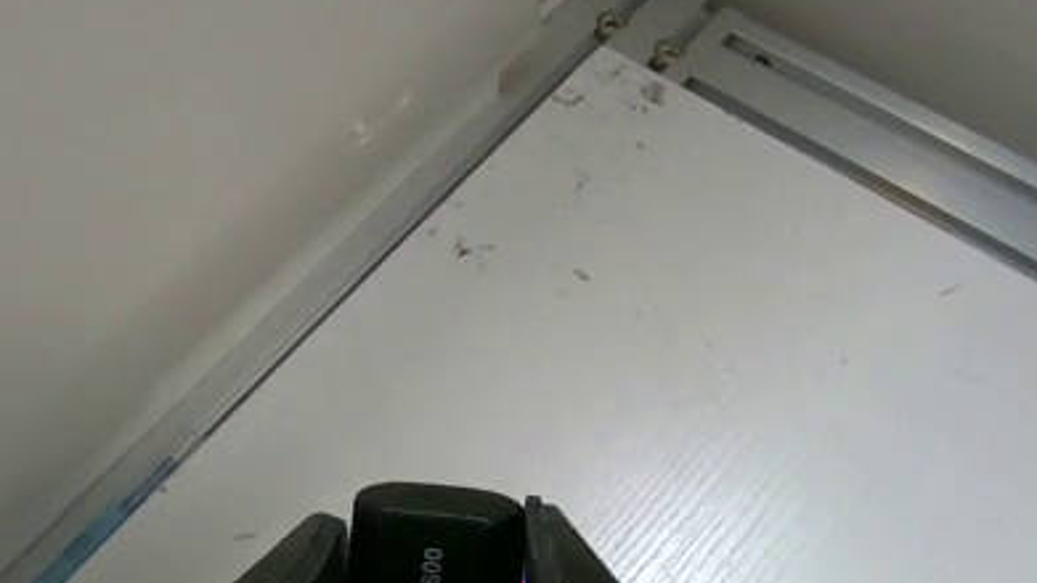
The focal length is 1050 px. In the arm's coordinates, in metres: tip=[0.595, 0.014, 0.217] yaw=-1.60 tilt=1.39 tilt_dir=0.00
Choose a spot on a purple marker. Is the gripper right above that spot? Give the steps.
Purple marker: at (433, 549)
Where the gripper would land: (435, 532)
Offset right in the picture ≈ 0.001 m
Offset up in the picture ≈ -0.007 m
Picture right, in the arm's axes = (cos(yaw), sin(yaw)) = (cos(-1.60), sin(-1.60)) = (-0.029, -1.000)
Picture up, in the arm's axes = (-sin(yaw), cos(yaw)) = (1.000, -0.029)
Move = offset right * picture right + offset up * picture up = 0.001 * (-0.029, -1.000) + (-0.007) * (1.000, -0.029) = (-0.007, -0.001) m
New position = tip + move = (0.595, 0.014) + (-0.007, -0.001) = (0.588, 0.013) m
Distance to move = sqrt((-0.007)^2 + (-0.001)^2) = 0.007 m
Lined up (within 0.02 m)? 0.007 < 0.02, so yes
